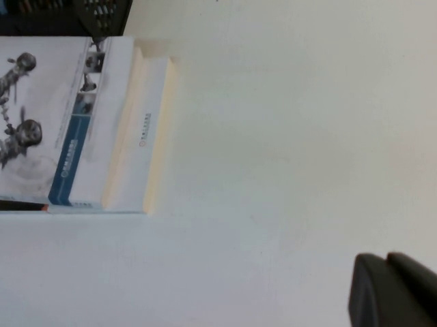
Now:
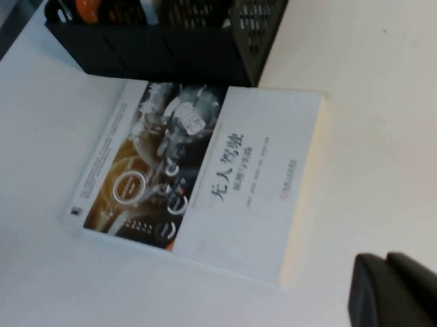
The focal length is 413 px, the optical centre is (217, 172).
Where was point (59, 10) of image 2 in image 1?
out of view
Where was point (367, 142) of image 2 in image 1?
[207, 91]
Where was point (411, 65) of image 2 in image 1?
[236, 26]
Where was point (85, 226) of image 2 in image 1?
out of view
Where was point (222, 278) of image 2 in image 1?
[97, 222]
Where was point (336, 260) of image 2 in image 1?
[189, 186]
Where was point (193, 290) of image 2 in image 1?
[72, 238]
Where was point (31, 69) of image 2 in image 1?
out of view
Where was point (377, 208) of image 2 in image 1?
[218, 140]
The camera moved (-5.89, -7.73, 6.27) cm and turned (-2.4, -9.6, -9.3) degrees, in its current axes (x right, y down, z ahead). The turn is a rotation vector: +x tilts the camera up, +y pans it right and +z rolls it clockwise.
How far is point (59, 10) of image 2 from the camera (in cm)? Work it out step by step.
In image 1: out of view, so can't triangulate
Depth by eye ≈ 49.9 cm
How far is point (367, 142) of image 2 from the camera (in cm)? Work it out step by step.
In image 1: (207, 91)
Lens distortion: small
Without the rotation = (207, 91) rotated by (2.4, 9.6, 9.3) degrees = (292, 77)
Parallax in x = 292 - 367 = -75 px
Pixels from centre = 292 - 217 = 75 px
Depth = (focal length · move right - pixels from centre · move ahead) / parallax = (413 · (-5.89) - 75 · 6.27) / (-75) = (-2432.57 - 470.25) / (-75) = -2902.82 / (-75) = 38.7 cm
